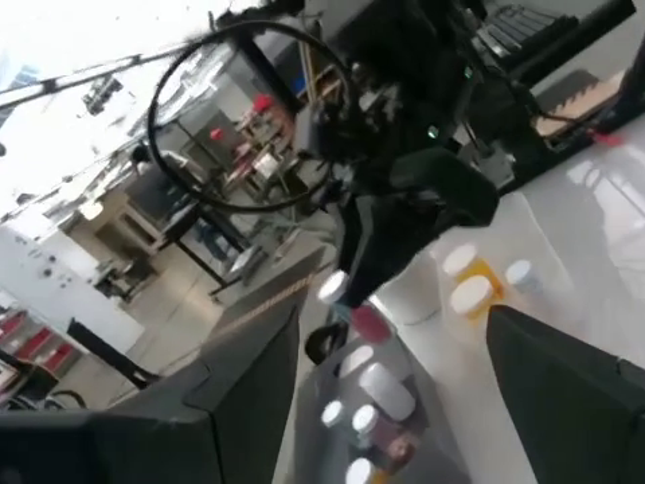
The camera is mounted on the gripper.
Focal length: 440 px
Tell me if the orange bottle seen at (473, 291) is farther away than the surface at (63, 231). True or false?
false
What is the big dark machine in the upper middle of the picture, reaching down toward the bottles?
It is a black robot arm with a gripper.
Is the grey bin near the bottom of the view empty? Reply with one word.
No
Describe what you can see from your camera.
The view is tilted and looks over a pale work surface holding a grey bin of small bottles, with a few more bottles in a clear container beside it. Dark gripper fingers show at the lower edges, and a black robot arm reaches in from the top. Behind it is a cluttered workshop or lab with bright overhead lights and shelves.
